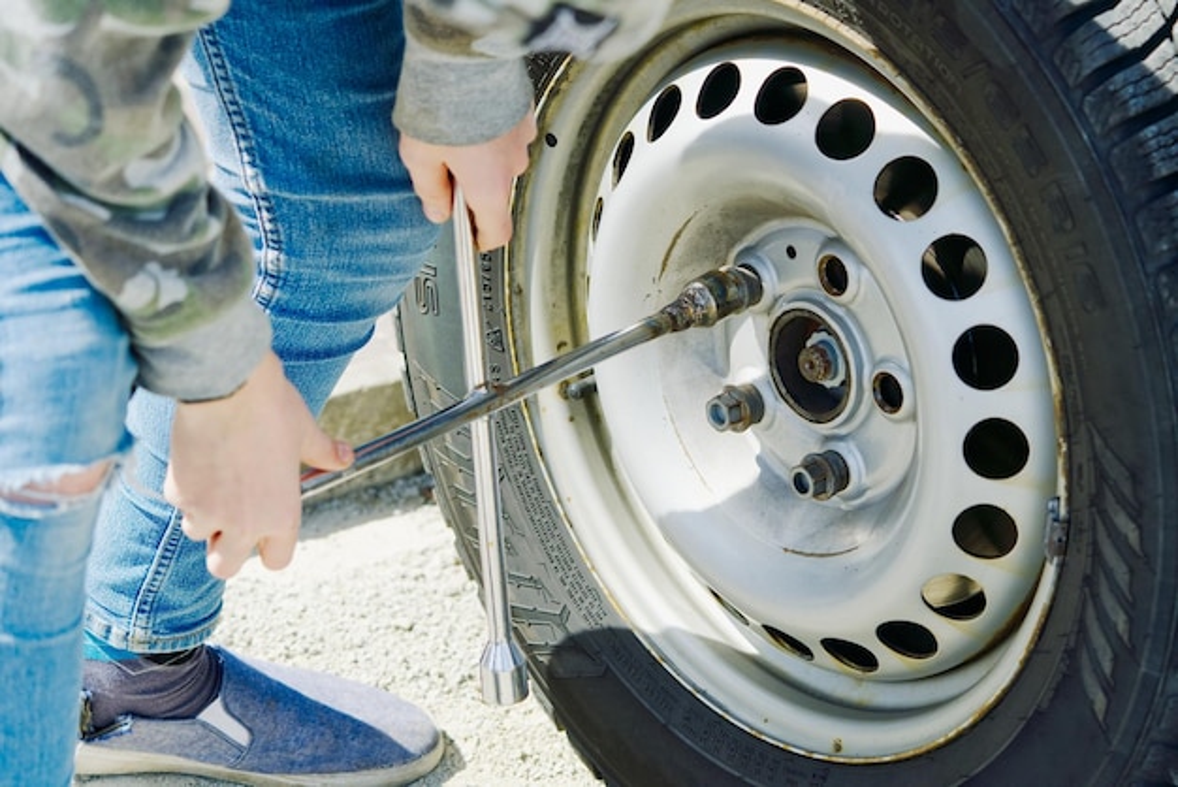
the silver steel rim at pixel [879, 405] distance to camera (meters): 1.41
measured distance the chrome socket wrench at pixel [484, 469] to the silver steel rim at pixel [879, 405] (meters): 0.24
deeper object, the point at [2, 83] vs the chrome socket wrench at pixel [484, 469]: chrome socket wrench at pixel [484, 469]
